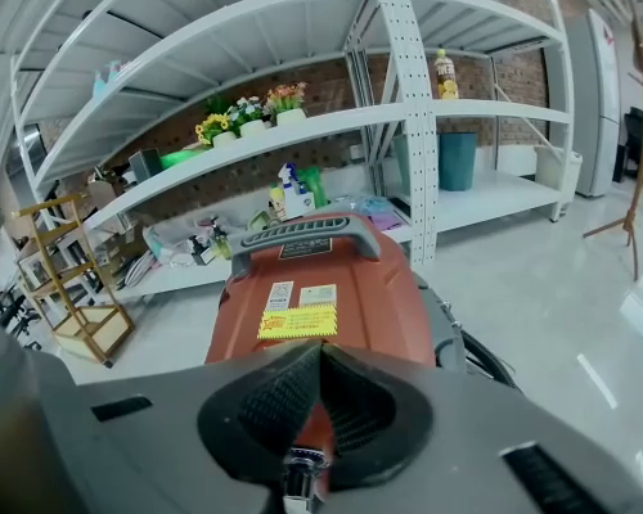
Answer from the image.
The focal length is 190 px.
The depth of point <319, 70> exceeds that of point <416, 243> by 0.128 m.
In this image, point <239, 118> is behind point <499, 337> by roughly 0.210 m.
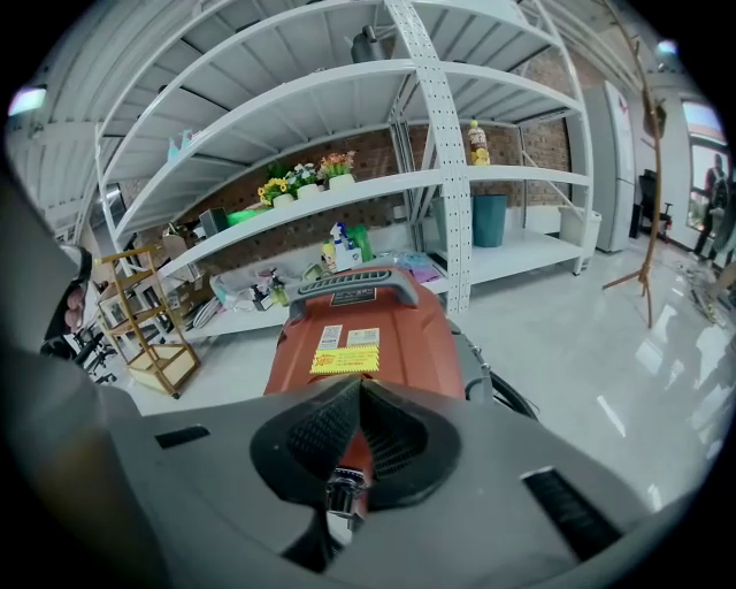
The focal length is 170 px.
In this image, point <266, 165> is behind point <305, 168> by roughly 0.262 m.
